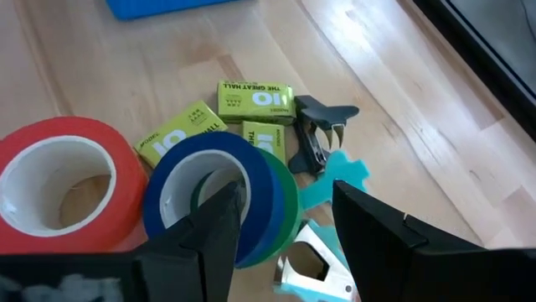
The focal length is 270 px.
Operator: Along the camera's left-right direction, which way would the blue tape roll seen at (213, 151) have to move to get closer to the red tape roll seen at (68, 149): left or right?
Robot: left
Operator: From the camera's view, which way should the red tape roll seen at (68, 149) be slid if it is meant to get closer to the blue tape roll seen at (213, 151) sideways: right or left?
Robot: right
